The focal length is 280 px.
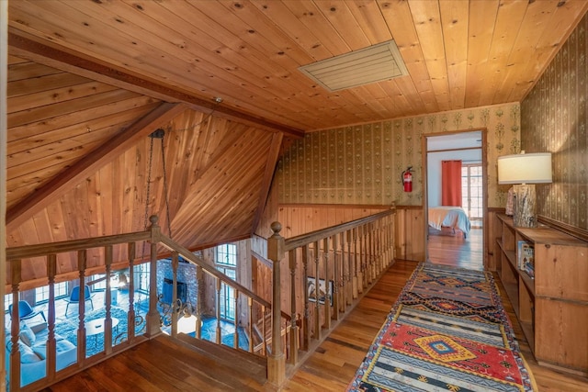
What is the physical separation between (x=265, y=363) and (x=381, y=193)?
138 inches

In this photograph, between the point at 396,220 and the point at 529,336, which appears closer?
the point at 529,336

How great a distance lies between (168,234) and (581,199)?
513 centimetres

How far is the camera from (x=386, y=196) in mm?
4703

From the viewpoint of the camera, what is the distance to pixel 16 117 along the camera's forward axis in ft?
7.39

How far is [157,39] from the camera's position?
201cm

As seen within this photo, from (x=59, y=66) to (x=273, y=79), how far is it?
1.74 meters

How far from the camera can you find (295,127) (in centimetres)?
500

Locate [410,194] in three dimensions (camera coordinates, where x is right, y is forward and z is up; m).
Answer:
(1.87, 4.48, 0.03)

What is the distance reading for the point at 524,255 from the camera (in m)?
2.38

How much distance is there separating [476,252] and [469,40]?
424 cm

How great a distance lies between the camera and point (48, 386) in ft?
5.39

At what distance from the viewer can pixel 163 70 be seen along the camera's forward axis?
250 cm

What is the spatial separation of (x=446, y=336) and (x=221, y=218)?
4259 millimetres

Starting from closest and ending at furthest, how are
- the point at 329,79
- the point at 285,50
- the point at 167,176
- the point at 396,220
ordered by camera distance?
the point at 285,50, the point at 329,79, the point at 167,176, the point at 396,220

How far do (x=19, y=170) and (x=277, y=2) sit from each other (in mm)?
2810

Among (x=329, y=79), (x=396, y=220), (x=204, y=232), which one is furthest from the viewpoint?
(x=204, y=232)

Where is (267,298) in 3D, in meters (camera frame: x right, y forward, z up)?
(-0.60, 6.40, -2.36)

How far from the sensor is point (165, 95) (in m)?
2.84

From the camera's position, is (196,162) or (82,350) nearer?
(82,350)

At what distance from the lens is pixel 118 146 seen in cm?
292

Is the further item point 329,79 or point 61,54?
point 329,79

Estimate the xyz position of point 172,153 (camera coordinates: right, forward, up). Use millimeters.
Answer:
(-1580, 3619, 549)
